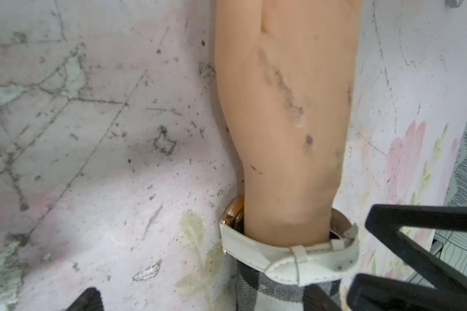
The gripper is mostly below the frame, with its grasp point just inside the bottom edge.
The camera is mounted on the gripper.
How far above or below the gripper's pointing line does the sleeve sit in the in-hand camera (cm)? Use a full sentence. In the gripper frame, the vertical correction needed to align with the sleeve is 3.4 cm down.
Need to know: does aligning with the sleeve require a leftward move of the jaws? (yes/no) no
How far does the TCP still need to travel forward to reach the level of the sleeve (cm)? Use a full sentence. The sleeve lies ahead of the gripper tips, along the gripper axis, by 2.4 cm.
